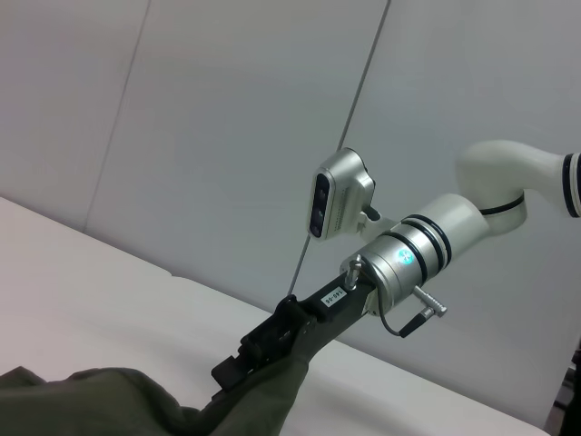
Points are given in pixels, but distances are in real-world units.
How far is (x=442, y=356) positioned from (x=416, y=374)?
4.6cm

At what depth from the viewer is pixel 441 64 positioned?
78.9 cm

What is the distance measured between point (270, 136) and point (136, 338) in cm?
39.6

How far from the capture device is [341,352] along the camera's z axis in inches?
30.77

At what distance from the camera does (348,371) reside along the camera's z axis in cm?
71.8

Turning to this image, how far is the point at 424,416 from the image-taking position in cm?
65.2

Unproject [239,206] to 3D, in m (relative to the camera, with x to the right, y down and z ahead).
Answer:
(-0.072, -0.024, 0.888)

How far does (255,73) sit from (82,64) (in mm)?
316

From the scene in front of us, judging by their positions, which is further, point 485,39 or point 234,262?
point 234,262

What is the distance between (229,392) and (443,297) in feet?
1.48

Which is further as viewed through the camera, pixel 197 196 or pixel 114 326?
pixel 197 196

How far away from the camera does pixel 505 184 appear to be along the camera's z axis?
0.52m

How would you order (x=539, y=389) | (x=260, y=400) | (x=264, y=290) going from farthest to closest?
1. (x=264, y=290)
2. (x=539, y=389)
3. (x=260, y=400)

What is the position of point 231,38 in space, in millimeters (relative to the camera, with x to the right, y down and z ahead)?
(-83, -290, 880)

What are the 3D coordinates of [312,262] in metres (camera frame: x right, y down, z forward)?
(0.044, 0.062, 0.854)

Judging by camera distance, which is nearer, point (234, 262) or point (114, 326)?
point (114, 326)

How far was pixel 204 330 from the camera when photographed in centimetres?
69.5

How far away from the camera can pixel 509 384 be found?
2.539 feet

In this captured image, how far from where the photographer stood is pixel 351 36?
824 millimetres

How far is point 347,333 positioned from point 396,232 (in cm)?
35.5

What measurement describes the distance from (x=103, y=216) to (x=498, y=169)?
67.8cm

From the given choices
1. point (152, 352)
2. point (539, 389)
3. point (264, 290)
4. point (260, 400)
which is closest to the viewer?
point (260, 400)

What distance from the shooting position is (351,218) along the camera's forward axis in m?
0.58
